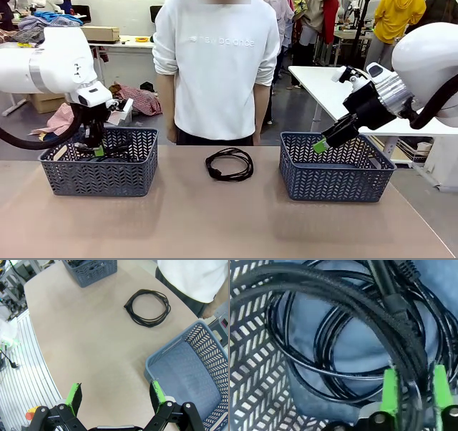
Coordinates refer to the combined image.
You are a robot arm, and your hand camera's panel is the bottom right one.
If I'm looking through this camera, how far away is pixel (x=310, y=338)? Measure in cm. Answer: 29.7cm.
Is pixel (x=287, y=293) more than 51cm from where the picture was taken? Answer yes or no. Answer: No.
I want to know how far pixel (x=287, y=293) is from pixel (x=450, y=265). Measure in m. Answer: 0.170m.
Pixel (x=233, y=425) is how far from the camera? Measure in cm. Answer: 23.0cm.
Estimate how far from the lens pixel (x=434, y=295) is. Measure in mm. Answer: 228mm.
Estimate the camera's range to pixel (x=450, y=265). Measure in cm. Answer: 22.5cm.
